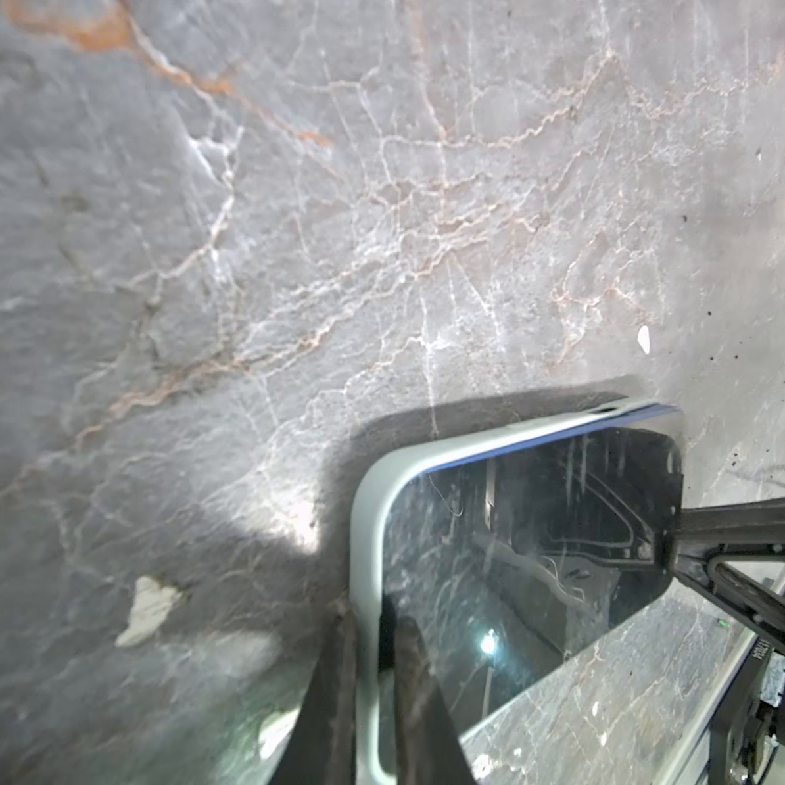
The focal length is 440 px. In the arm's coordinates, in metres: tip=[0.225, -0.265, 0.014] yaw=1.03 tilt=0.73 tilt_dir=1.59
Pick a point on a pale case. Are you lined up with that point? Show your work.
Pale case: at (363, 516)
Where the gripper would land if lowered vertically: (347, 617)
Gap right in the picture ≈ 0.000 m
Gap up in the picture ≈ 0.026 m
Picture right, in the arm's axes = (cos(yaw), sin(yaw)) = (cos(1.03), sin(1.03)) = (0.515, 0.857)
Picture up, in the arm's axes = (-sin(yaw), cos(yaw)) = (-0.857, 0.515)
Move = gap right * picture right + gap up * picture up = 0.000 * (0.515, 0.857) + 0.026 * (-0.857, 0.515) = (-0.022, 0.013) m
Target = tip + move = (0.225, -0.265) + (-0.022, 0.013) = (0.203, -0.252) m
Distance to move = sqrt((-0.022)^2 + 0.013^2) = 0.026 m
Lined up (within 0.02 m)? 0.026 >= 0.02, so no
